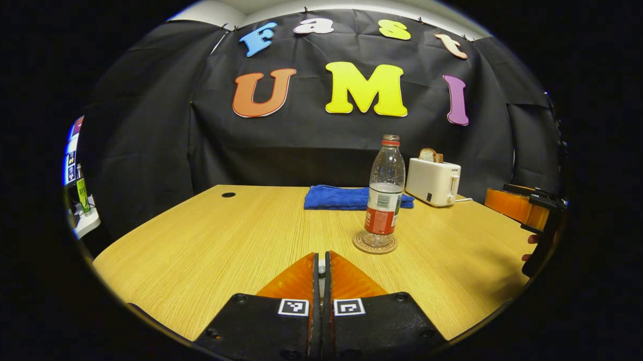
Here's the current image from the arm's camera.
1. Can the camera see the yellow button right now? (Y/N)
N
2. Find the distance between the coaster and the camera. Measure in cm.
26.6 cm
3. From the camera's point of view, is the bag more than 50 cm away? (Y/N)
not visible
